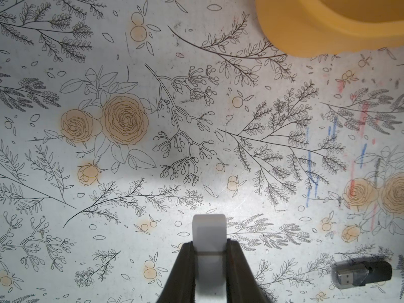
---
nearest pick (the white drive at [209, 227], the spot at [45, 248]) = the white drive at [209, 227]
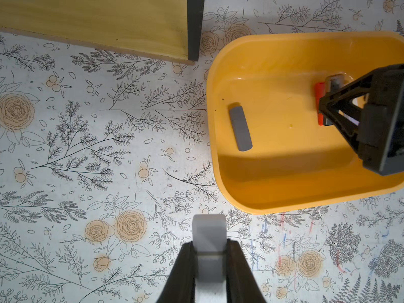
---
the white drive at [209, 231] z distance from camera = 8.4 cm
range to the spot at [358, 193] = 20.3 cm
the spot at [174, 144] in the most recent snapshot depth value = 22.0 cm
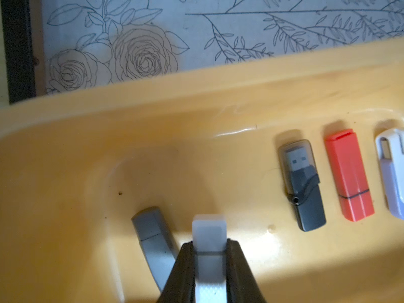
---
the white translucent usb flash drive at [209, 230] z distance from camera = 8.7 cm
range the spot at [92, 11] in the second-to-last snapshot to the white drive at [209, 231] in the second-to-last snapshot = 25.2 cm
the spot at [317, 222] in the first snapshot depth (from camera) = 16.0 cm
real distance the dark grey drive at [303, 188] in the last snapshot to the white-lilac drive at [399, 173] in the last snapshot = 6.1 cm
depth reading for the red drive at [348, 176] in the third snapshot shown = 10.2 cm
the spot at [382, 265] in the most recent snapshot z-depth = 11.5 cm
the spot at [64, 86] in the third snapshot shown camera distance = 9.7 cm
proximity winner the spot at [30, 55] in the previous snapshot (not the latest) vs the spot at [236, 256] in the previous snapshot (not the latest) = the spot at [236, 256] in the previous snapshot (not the latest)
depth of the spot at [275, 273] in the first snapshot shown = 16.8 cm
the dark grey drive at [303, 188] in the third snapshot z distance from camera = 10.3 cm
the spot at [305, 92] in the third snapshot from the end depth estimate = 14.2 cm
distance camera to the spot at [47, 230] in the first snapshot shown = 16.0 cm
